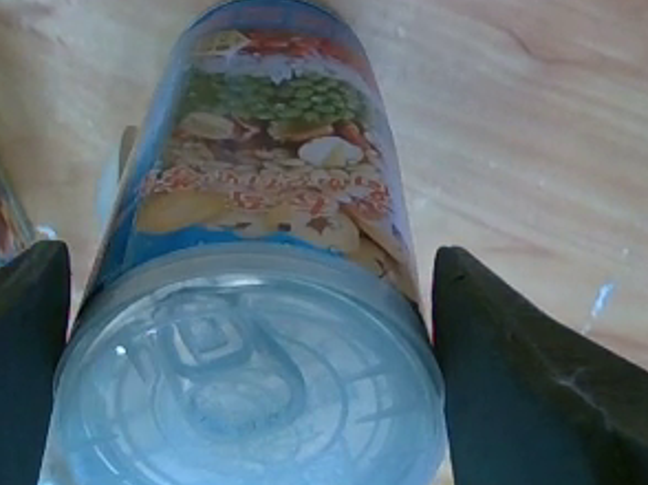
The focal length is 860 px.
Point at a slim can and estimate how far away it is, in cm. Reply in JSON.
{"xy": [247, 386], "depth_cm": 13.0}
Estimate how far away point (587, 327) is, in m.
0.303
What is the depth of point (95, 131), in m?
0.273
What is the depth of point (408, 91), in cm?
27.5
